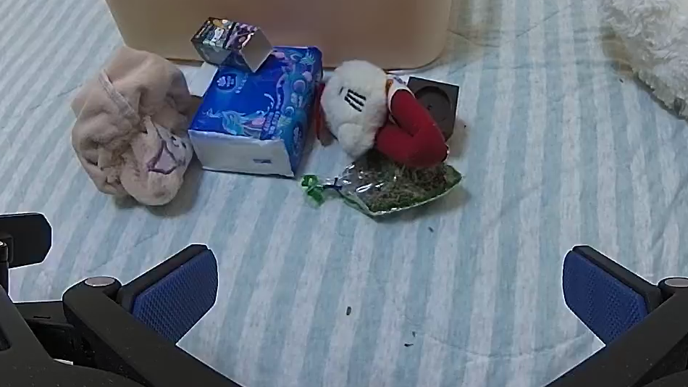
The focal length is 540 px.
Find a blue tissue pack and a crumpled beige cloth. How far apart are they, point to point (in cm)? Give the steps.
Blue tissue pack: at (259, 114), depth ≈ 32.9 cm
Crumpled beige cloth: at (133, 127), depth ≈ 30.0 cm
Offset across the image ≈ 7.4 cm
Depth offset = 32.9 - 30.0 = 2.9 cm
Straight-line distance = sqrt(offset across the image^2 + depth offset^2) = sqrt(7.4^2 + 2.9^2) = 7.9 cm
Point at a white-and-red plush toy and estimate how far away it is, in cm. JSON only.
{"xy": [379, 114], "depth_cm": 31.2}
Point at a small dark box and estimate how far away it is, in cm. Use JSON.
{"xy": [229, 43], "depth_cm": 34.2}
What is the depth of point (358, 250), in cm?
30.6
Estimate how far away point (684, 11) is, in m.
0.339
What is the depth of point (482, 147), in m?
0.359
